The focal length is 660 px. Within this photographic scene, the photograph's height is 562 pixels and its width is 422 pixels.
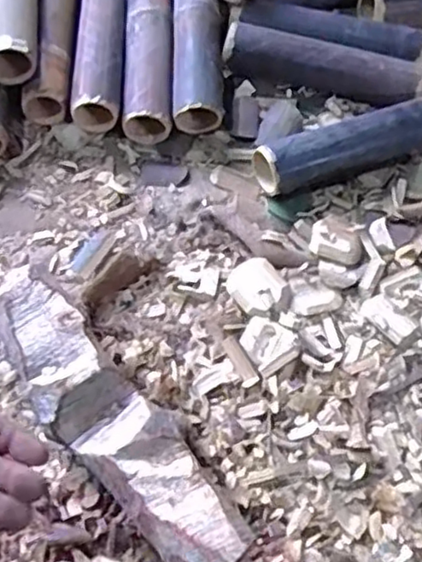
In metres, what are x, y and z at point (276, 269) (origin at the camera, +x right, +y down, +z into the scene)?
(0.071, -0.014, 0.731)

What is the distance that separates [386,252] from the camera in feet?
2.454

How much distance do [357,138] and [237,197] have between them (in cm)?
15.2

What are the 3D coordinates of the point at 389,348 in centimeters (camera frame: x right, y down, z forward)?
(18.5, 6.9, 70.7)

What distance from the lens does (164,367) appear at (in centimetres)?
66.9

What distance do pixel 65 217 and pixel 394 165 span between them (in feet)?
1.293

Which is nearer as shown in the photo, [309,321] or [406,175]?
[309,321]

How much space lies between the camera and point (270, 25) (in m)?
0.831

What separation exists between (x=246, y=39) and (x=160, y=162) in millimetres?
187

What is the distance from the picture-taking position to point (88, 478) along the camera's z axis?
614mm

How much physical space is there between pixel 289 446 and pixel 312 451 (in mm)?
22

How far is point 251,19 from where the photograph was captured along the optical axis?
0.830 m

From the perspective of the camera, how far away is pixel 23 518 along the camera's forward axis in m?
0.419

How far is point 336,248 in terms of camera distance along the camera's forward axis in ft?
2.433

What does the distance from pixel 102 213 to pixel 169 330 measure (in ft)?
0.530

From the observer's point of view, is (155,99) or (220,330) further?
(155,99)

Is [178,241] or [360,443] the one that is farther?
[178,241]

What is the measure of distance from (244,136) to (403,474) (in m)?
0.421

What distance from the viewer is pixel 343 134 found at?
2.497ft

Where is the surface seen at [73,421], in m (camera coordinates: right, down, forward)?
(-0.122, 0.124, 0.592)

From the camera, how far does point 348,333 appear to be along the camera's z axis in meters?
0.713
